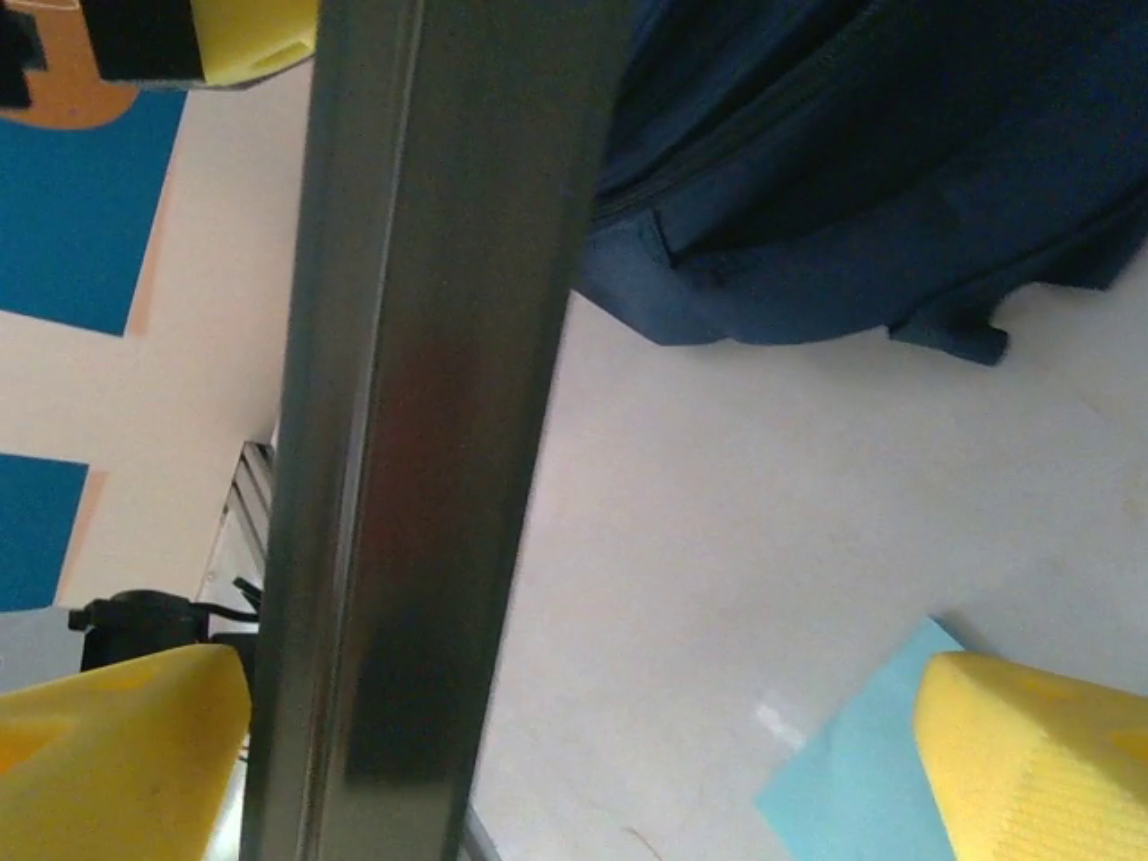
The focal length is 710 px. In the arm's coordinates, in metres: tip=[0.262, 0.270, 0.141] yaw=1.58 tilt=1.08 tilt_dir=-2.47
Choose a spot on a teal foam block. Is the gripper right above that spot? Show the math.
Teal foam block: pixel (851, 799)
Going straight down, the gripper lands at: (966, 670)
Gap right in the image: about -0.032 m
Gap up in the image: about -0.033 m
Image right, in the arm's axes = (cos(yaw), sin(yaw)) = (cos(1.58), sin(1.58)) = (-0.009, 1.000)
Image up, in the arm's axes = (-sin(yaw), cos(yaw)) = (-1.000, -0.009)
Move = gap right * image right + gap up * image up = -0.032 * (-0.009, 1.000) + (-0.033) * (-1.000, -0.009) = (0.033, -0.032) m
Goal = tip + move = (0.262, 0.270) + (0.033, -0.032) = (0.295, 0.238) m
Length of the move = sqrt(0.033^2 + (-0.032)^2) = 0.046 m
Lined up (within 0.02 m)? 0.046 >= 0.02, so no
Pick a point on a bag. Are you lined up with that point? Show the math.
Bag: pixel (831, 169)
Going straight down, the gripper lands at: (966, 670)
Gap right in the image: about 0.006 m, after correcting for the viewing angle (in raw pixels, the point is left of the landing spot)
Gap up in the image: about 0.118 m
Image right, in the arm's axes = (cos(yaw), sin(yaw)) = (cos(1.58), sin(1.58)) = (-0.009, 1.000)
Image up, in the arm's axes = (-sin(yaw), cos(yaw)) = (-1.000, -0.009)
Move = gap right * image right + gap up * image up = 0.006 * (-0.009, 1.000) + 0.118 * (-1.000, -0.009) = (-0.118, 0.005) m
Goal = tip + move = (0.262, 0.270) + (-0.118, 0.005) = (0.144, 0.275) m
Length of the move = sqrt((-0.118)^2 + 0.005^2) = 0.118 m
Lined up (within 0.02 m)? 0.118 >= 0.02, so no
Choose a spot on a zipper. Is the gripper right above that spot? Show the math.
Zipper: pixel (858, 40)
Going straight down, the gripper lands at: (966, 670)
Gap right in the image: about 0.025 m, after correcting for the viewing angle (in raw pixels, the point is left of the landing spot)
Gap up in the image: about 0.131 m
Image right, in the arm's axes = (cos(yaw), sin(yaw)) = (cos(1.58), sin(1.58)) = (-0.009, 1.000)
Image up, in the arm's axes = (-sin(yaw), cos(yaw)) = (-1.000, -0.009)
Move = gap right * image right + gap up * image up = 0.025 * (-0.009, 1.000) + 0.131 * (-1.000, -0.009) = (-0.131, 0.024) m
Goal = tip + move = (0.262, 0.270) + (-0.131, 0.024) = (0.131, 0.294) m
Length of the move = sqrt((-0.131)^2 + 0.024^2) = 0.133 m
Lined up (within 0.02 m)? 0.133 >= 0.02, so no
